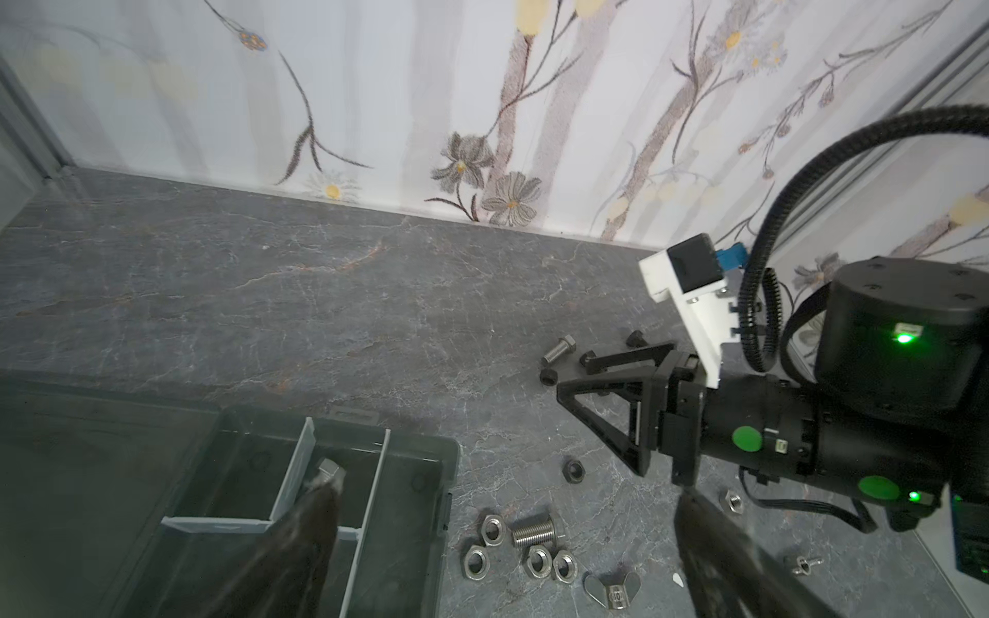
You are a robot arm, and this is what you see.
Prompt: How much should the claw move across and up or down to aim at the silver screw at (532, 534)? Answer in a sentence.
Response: 2.7 centimetres to the right and 24.1 centimetres down should do it.

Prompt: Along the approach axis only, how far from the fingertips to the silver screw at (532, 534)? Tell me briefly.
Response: The silver screw at (532, 534): 13.9 centimetres.

